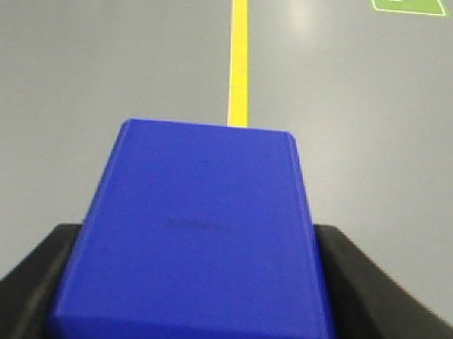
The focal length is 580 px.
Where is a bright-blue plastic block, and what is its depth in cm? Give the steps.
Location: (192, 311)
Edges: (65, 270), (320, 270)
Size in the image = 320 - 65 = 255 px
True size ~ 4.5 cm
Distance = focal length * true size / size in the image = 580 * 4.5 / 255 = 10.2 cm
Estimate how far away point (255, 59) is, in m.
1.852
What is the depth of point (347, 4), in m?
2.158
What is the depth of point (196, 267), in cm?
10.3
